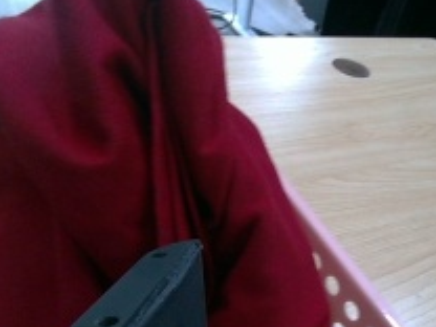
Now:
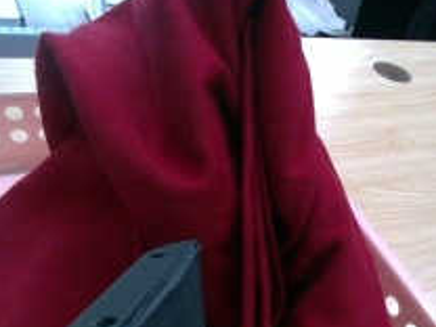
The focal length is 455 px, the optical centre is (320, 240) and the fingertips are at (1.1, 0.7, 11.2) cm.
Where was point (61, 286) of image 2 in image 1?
out of view
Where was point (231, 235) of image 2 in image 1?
[144, 211]
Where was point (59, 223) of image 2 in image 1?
out of view
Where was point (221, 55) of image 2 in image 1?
[122, 37]
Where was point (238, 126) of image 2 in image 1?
[147, 105]
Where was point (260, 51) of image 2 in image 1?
[163, 33]
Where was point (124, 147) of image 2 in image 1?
[34, 131]
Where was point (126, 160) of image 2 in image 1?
[36, 143]
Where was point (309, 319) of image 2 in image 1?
[235, 294]
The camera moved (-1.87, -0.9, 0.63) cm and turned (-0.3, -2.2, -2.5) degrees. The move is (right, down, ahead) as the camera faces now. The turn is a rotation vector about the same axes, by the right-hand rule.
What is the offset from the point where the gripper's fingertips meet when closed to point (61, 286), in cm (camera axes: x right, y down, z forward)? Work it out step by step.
In image 1: out of view, so can't triangulate
Depth by eye ≈ 14.6 cm
Right of the camera = (x - centre x) × depth / focal length = (61 - 320) × 14.6 / 455 = -8.3 cm
Down from the camera = (y - centre y) × depth / focal length = (286 - 240) × 14.6 / 455 = 1.5 cm
Offset = (right, down, depth) - fingertips = (-8.3, 1.5, 14.6) - (1.1, 0.7, 11.2) = (-9.4, 0.8, 3.4) cm
Would closing now pinch that exact spot? no
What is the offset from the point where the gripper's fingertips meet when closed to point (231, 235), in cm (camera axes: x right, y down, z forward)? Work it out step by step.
In image 1: (144, 211)
Lens distortion: small
Corrected for the turn = (144, 211) rotated by (0.3, 2.2, 2.5) degrees = (165, 202)
Shift in x = 165 - 231 = -66 px
Pixels from centre = 165 - 320 = -155 px
Depth = (focal length × move right - pixels from centre × move ahead) / shift = (455 × (-1.87) - (-155) × 0.63) / (-66) = (-850.85 - (-97.65)) / (-66) = -753.2 / (-66) = 11.4 cm
Right of the camera = (x - centre x) × depth / focal length = (231 - 320) × 11.4 / 455 = -2.2 cm
Down from the camera = (y - centre y) × depth / focal length = (235 - 240) × 11.4 / 455 = -0.1 cm
Offset = (right, down, depth) - fingertips = (-2.2, -0.1, 11.4) - (1.1, 0.7, 11.2) = (-3.3, -0.8, 0.2) cm
Would closing now pinch that exact spot? maybe
